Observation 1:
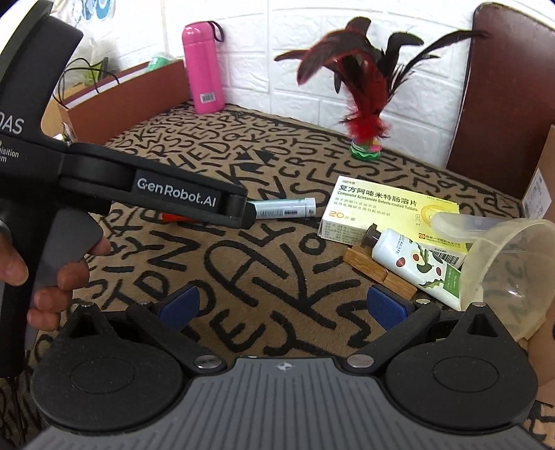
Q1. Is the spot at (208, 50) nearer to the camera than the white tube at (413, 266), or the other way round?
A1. white tube at (413, 266)

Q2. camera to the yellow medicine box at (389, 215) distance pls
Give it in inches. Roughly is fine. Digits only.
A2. 8

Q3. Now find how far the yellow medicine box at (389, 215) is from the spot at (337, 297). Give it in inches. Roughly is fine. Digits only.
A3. 3

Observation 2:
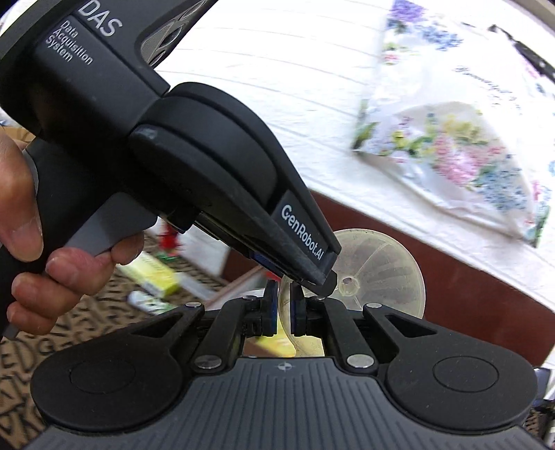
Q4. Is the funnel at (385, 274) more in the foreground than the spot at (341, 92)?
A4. yes

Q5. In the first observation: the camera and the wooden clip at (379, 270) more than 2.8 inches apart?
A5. yes

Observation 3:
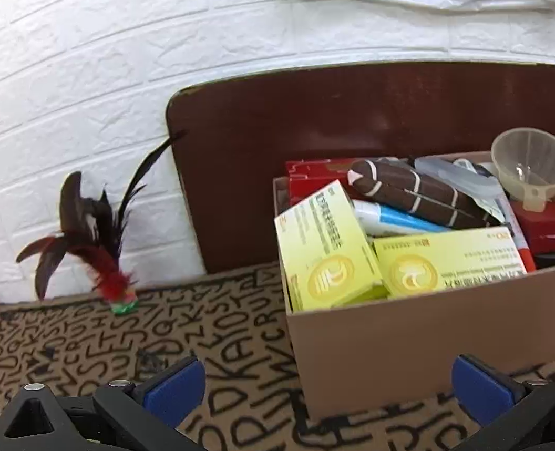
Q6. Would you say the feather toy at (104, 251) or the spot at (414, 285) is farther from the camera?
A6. feather toy at (104, 251)

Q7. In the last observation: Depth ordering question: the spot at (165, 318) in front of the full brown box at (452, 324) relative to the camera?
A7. no

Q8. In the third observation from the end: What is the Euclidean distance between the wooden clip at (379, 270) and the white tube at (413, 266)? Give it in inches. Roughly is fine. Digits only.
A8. 1

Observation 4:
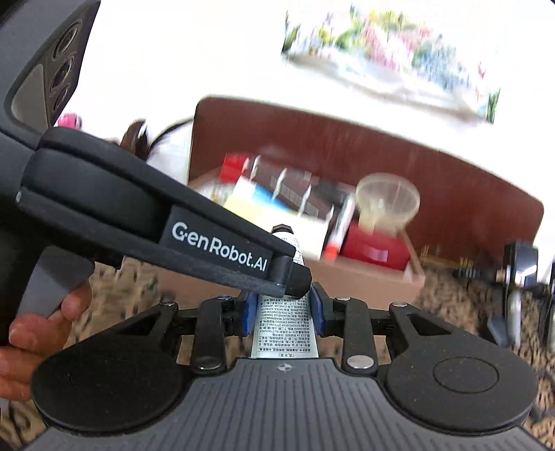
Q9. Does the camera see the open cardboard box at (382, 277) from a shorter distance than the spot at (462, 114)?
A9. yes

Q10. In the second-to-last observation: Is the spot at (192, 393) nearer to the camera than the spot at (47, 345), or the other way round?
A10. spot at (192, 393)

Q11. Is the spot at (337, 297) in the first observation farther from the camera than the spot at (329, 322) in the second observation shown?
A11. yes

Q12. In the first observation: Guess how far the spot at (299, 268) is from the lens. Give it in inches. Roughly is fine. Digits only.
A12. 7

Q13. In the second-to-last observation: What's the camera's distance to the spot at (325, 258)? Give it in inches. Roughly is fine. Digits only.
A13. 11

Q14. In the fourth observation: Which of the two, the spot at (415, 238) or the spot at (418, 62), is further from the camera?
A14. spot at (415, 238)

